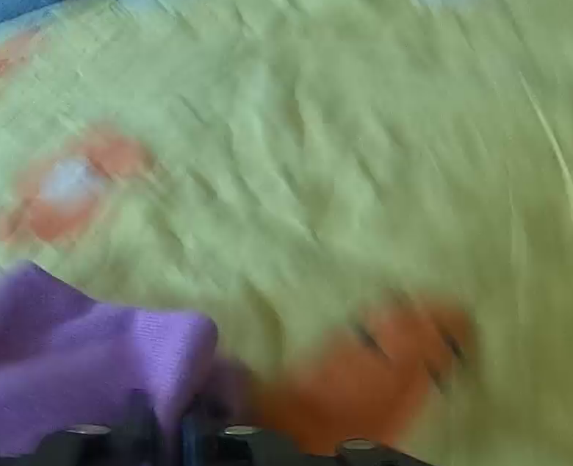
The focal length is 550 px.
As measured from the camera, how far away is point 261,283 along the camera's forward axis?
191mm

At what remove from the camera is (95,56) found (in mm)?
426

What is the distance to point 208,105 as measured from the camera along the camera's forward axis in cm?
29.6

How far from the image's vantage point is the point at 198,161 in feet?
0.845

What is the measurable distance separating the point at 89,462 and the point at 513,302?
0.417ft

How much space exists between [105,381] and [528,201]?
0.151 m

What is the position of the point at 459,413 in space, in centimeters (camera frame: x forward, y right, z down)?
(13.6, 4.8, 4.6)

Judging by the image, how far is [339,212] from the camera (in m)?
0.206

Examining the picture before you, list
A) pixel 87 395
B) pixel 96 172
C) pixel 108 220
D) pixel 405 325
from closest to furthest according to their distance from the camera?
pixel 87 395 < pixel 405 325 < pixel 108 220 < pixel 96 172

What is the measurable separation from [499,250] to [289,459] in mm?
116

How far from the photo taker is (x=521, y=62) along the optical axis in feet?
0.787

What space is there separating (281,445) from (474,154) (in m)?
0.154

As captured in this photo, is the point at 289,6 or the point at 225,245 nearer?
the point at 225,245

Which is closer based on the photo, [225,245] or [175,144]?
[225,245]

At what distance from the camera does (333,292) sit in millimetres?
179

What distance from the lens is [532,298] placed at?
6.09 inches

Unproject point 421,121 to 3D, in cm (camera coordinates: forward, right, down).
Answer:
(23.0, 5.9, -4.8)

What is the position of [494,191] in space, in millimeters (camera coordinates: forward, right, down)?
(190, 76, -16)

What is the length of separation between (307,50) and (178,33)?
13.6 centimetres

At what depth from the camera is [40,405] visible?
138 millimetres

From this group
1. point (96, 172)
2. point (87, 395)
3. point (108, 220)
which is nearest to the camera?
point (87, 395)

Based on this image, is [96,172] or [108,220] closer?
[108,220]

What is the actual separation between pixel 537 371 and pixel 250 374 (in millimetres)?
86
